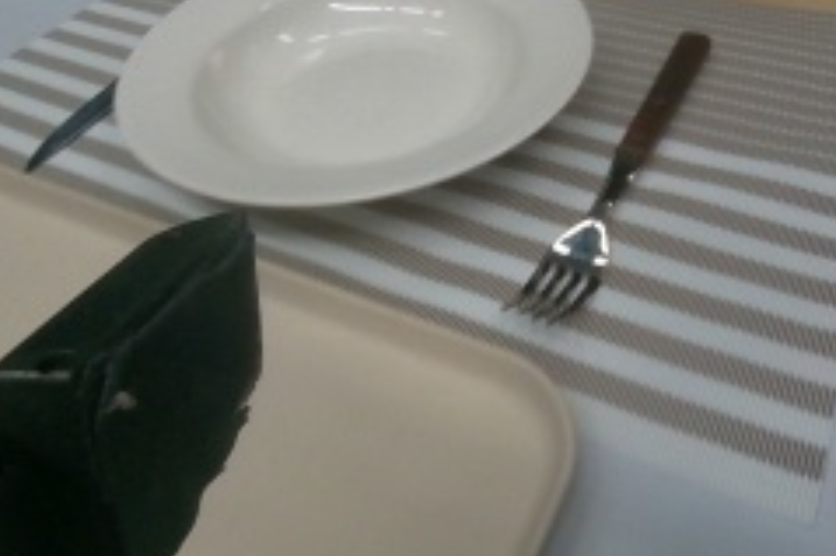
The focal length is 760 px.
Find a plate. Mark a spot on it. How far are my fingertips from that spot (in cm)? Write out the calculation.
Where the fingertips would meet: pixel (551, 271), depth ≈ 11.2 cm
Plate: pixel (372, 61), depth ≈ 38.2 cm
Forward = object depth - fingertip depth = 38.2 - 11.2 = 27.0 cm
Right of the fingertips ≈ -6.8 cm
Down from the fingertips ≈ -8.6 cm
Distance = sqrt(forward^2 + right^2 + down^2) = sqrt(27.0^2 + (-6.8)^2 + (-8.6)^2) = 29.1 cm
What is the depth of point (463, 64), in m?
0.371
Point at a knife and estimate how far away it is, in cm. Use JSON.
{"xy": [92, 110], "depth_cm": 38.0}
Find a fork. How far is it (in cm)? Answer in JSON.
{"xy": [561, 284], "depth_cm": 28.1}
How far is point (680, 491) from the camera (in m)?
0.223
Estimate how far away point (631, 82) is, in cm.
37.0
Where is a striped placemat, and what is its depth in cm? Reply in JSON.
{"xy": [697, 358], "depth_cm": 25.5}
